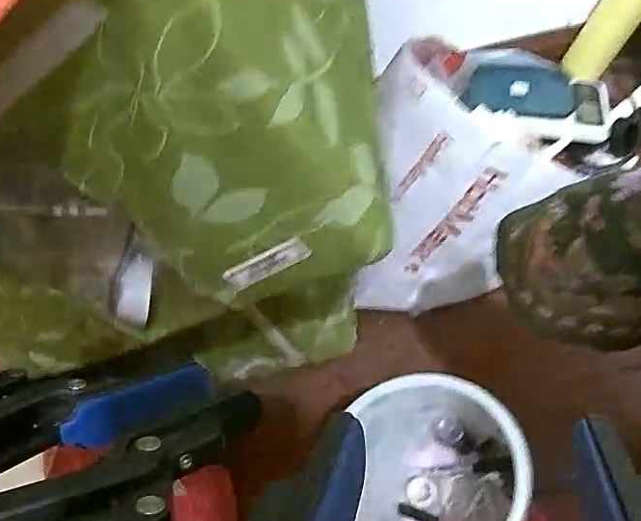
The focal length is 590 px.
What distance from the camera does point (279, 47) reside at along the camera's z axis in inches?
12.12

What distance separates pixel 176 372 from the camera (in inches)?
7.79

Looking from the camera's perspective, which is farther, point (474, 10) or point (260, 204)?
point (474, 10)

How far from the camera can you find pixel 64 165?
308 millimetres

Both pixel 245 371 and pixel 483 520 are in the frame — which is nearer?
pixel 483 520

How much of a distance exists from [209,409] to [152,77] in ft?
0.560

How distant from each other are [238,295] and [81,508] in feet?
1.019

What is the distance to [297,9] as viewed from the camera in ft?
1.105

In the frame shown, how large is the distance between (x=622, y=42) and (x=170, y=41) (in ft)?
2.314

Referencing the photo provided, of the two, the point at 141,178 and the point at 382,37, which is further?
the point at 382,37

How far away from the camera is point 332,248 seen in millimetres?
399

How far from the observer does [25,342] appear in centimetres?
48.1

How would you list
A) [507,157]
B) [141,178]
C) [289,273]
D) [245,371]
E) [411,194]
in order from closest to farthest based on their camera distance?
[141,178]
[289,273]
[507,157]
[411,194]
[245,371]

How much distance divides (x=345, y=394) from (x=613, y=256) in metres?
0.512

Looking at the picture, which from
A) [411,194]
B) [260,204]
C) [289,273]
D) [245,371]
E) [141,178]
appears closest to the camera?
[141,178]

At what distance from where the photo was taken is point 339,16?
0.432 m

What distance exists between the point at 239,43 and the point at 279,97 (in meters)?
0.040

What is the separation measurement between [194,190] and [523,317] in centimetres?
24.6

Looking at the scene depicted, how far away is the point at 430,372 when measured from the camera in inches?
28.03

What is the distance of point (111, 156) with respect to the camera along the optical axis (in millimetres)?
310

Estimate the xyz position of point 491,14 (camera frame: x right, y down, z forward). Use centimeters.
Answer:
(22.6, -35.0, 76.3)

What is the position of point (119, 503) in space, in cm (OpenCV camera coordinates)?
(-4.9, 5.4, 12.5)

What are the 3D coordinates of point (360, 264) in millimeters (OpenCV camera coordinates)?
(28, 3, 416)
